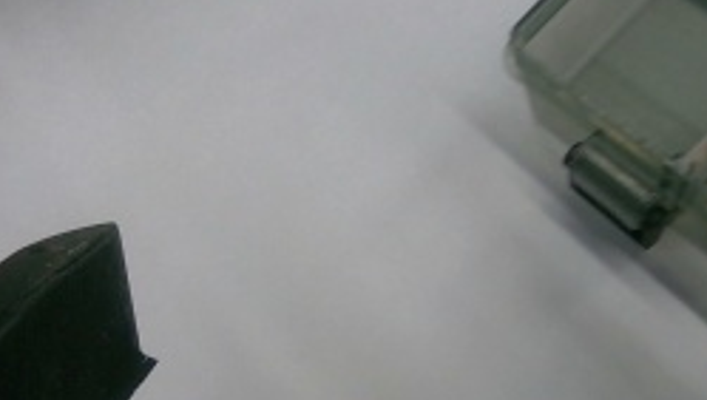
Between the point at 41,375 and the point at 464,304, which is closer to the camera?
the point at 41,375

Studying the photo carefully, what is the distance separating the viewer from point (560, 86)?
133mm

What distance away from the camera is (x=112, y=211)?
0.225 meters

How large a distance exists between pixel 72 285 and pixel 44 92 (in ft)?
0.672

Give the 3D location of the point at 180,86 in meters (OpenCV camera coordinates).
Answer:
(-0.062, -0.040, 0.230)

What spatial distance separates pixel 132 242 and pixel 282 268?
60 mm

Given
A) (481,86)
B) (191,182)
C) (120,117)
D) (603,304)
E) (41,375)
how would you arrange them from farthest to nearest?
1. (120,117)
2. (191,182)
3. (481,86)
4. (603,304)
5. (41,375)

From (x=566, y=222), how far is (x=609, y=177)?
31 mm

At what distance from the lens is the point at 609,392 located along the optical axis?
0.149 meters

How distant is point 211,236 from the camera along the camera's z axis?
0.206 m

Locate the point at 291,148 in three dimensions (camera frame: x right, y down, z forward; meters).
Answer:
(-0.020, -0.016, 0.205)

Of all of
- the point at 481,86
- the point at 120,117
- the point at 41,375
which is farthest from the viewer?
the point at 120,117

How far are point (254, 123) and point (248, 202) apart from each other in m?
0.028

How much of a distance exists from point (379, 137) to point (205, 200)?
2.47 inches

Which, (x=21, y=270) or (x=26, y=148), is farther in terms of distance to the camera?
(x=26, y=148)

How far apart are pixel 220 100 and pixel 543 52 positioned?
0.388 ft

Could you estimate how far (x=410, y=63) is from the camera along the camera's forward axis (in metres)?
0.198

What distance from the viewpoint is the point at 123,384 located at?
0.283 feet

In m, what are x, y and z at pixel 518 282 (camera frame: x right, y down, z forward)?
(0.045, 0.023, 0.165)

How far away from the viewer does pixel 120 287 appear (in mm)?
88

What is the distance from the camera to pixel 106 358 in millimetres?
83

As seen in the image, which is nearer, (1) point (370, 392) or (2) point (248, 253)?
(1) point (370, 392)

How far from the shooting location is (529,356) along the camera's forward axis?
0.158 metres
